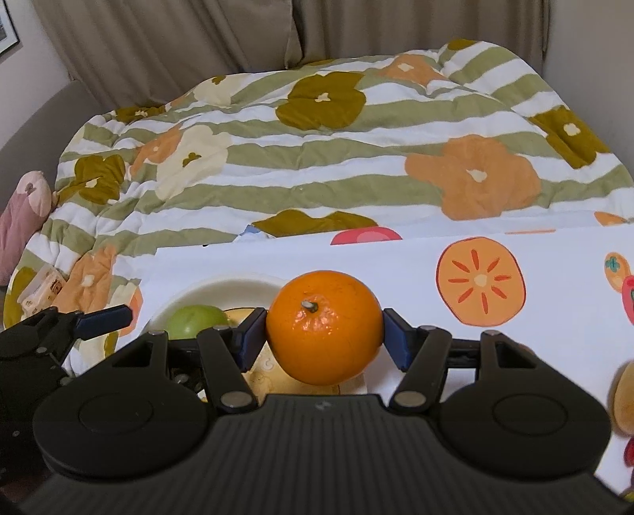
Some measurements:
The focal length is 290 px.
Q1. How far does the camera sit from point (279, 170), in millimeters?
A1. 659

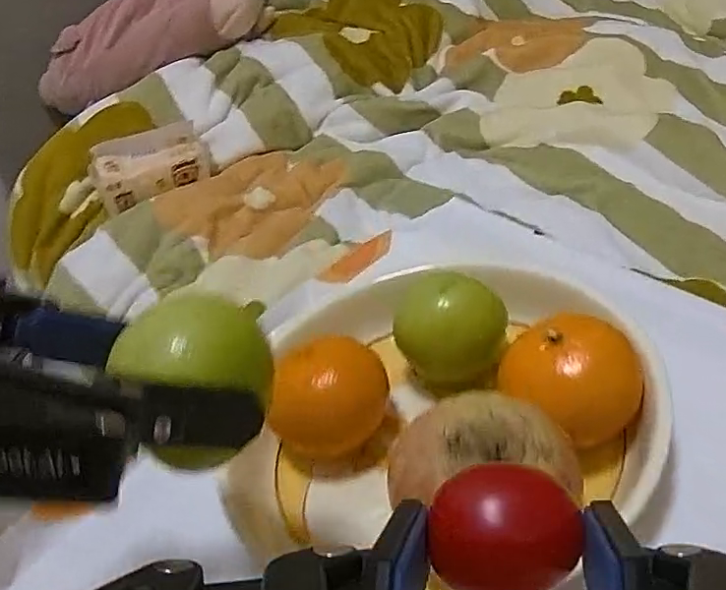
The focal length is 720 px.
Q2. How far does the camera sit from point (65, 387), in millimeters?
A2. 157

